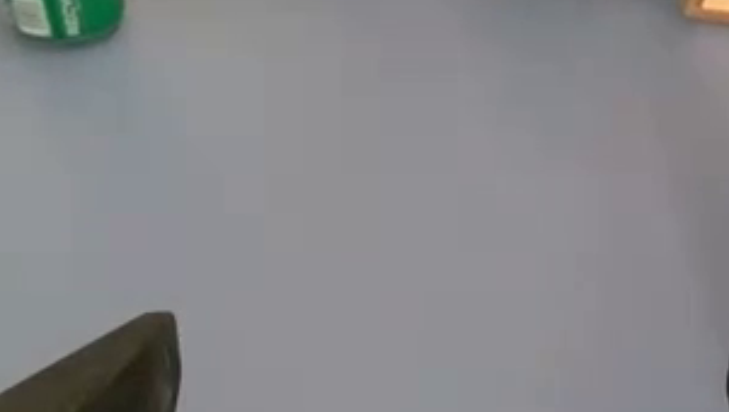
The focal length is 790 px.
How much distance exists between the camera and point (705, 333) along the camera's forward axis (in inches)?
13.32

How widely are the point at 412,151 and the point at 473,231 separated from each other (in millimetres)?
60

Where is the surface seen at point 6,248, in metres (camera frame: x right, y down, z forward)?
(-0.156, 0.019, 0.346)

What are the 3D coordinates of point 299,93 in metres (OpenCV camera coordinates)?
(-0.035, -0.062, 0.434)

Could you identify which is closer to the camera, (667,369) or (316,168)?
(667,369)

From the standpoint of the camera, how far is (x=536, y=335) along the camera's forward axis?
13.05 inches

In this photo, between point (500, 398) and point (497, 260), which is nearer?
point (500, 398)

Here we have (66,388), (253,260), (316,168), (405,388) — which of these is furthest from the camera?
(316,168)

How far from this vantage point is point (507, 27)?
495 millimetres

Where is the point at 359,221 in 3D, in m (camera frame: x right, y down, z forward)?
(-0.002, 0.008, 0.371)

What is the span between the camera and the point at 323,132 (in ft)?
1.355

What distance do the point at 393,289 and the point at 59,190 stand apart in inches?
6.48

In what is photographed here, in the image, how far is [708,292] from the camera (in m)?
0.355

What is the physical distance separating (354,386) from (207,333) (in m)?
0.065

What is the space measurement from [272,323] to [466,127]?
0.534 ft

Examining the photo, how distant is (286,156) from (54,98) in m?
0.129

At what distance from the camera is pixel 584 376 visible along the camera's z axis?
0.319m

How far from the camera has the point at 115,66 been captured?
0.439 meters

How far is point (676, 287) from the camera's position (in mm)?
356

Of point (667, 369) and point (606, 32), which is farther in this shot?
point (606, 32)

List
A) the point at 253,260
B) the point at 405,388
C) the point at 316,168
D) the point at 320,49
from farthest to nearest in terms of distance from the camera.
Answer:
the point at 320,49
the point at 316,168
the point at 253,260
the point at 405,388

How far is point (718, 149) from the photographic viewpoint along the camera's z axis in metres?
0.426

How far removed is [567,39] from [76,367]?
45.0cm
